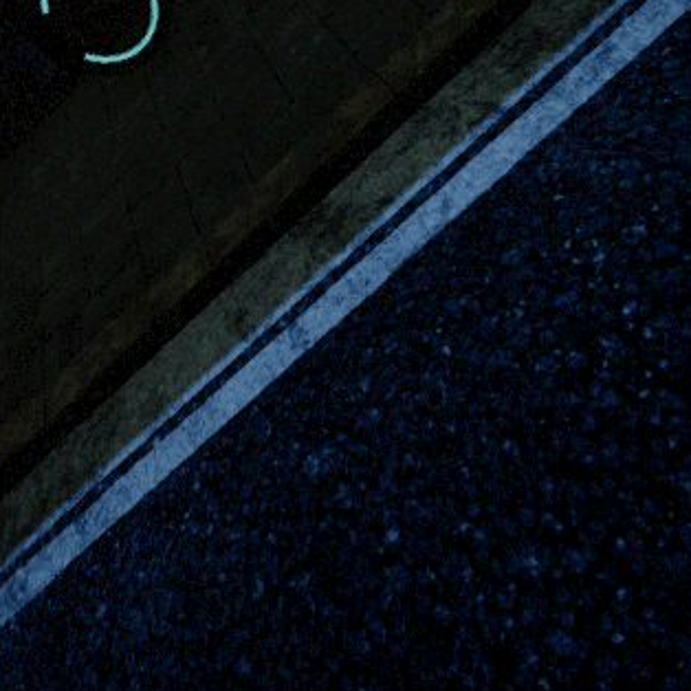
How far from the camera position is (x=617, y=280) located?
2218 millimetres

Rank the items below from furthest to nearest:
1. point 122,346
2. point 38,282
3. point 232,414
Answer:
point 38,282 → point 122,346 → point 232,414

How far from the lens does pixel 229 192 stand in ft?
12.3

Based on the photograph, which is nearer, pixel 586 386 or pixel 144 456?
pixel 586 386

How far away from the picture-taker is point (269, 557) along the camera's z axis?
8.79ft

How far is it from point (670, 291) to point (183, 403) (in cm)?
212

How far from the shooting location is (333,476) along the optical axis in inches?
104

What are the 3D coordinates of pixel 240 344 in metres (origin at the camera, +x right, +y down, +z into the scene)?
(-0.46, -0.03, 3.21)

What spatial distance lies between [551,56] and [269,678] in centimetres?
248

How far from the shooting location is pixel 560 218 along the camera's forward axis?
2.42 meters

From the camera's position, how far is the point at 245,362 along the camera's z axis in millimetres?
3151

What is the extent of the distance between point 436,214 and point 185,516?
1.57 metres

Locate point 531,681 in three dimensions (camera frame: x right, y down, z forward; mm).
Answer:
(483, 838, 2009)

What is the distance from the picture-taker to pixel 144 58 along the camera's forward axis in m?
5.04

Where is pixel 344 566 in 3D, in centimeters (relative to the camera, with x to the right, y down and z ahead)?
(0, 69, 248)

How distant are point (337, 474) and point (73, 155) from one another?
382 centimetres

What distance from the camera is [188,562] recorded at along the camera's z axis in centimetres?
292

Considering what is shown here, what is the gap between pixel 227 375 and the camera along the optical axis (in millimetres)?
3189

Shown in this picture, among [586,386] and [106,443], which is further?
[106,443]

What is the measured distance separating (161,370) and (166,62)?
265 cm

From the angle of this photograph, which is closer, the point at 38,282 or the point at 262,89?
the point at 262,89

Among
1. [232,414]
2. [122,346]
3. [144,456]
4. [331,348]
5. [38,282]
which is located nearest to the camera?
[331,348]

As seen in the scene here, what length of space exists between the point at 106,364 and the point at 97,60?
2603mm
